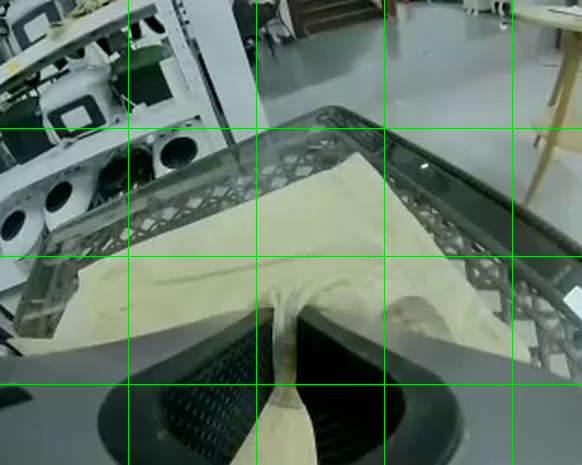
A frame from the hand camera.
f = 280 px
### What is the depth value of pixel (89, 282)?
30.7 cm

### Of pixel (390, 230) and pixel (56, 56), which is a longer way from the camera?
Pixel (56, 56)

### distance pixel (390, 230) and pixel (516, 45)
292.2 cm

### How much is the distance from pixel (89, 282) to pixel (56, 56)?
147.6 cm

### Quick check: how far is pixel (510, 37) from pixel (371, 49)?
133.6 cm

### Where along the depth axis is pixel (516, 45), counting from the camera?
174.8 cm

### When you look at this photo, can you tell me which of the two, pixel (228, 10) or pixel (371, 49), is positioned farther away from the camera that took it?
Pixel (371, 49)

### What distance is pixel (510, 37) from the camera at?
174.5 cm

